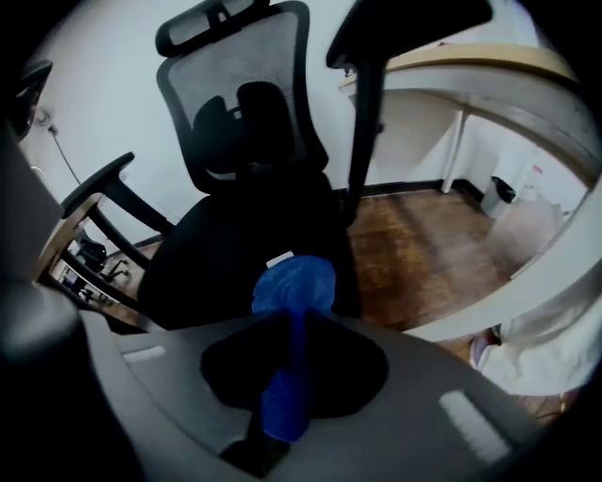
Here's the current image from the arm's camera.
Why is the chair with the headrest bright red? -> It isn't red; the chair is black.
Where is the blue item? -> The blue item is at the front of the black chair's seat, between the dark gripper jaws.
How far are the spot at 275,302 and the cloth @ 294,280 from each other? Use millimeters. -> Between the spot at 275,302 and the cloth @ 294,280, the distance is 25 mm.
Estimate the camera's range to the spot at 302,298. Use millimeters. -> Relative to the camera, the spot at 302,298 sits at a depth of 107 mm.
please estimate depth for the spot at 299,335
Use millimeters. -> The camera sees the spot at 299,335 at a depth of 97 mm.
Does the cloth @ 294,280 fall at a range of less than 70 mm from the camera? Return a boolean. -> false
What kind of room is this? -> An office-like room with a wooden floor
